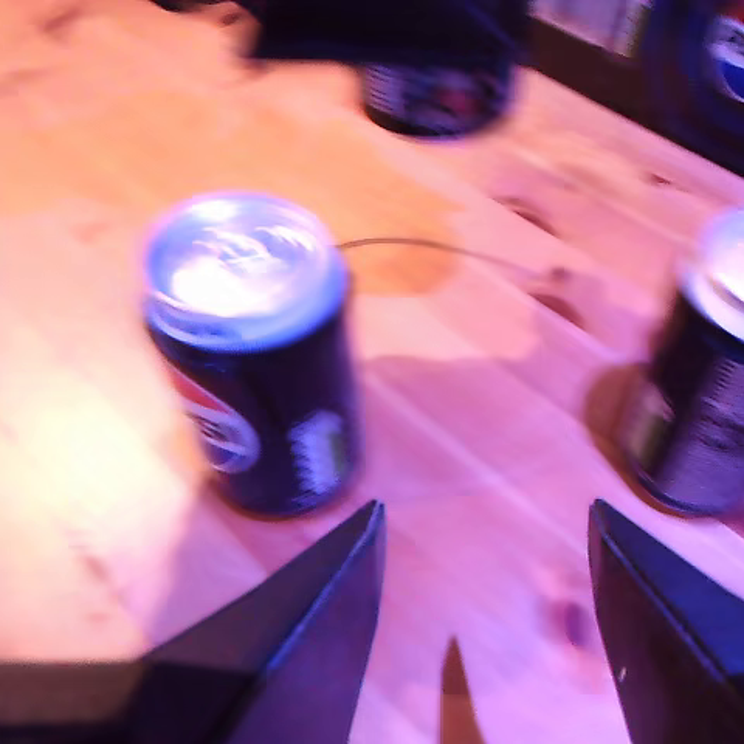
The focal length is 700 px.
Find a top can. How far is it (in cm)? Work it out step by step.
Pixel: (245, 272)
Endpoints: (146, 272), (346, 272)
Apparent span = 346 - 146 = 200 px
True span ≈ 5.7 cm
Distance = focal length · true span / apparent span = 700 · 5.7 / 200 = 19.9 cm
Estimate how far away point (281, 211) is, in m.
0.225
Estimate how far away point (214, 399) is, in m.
0.215
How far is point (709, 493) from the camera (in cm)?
27.1
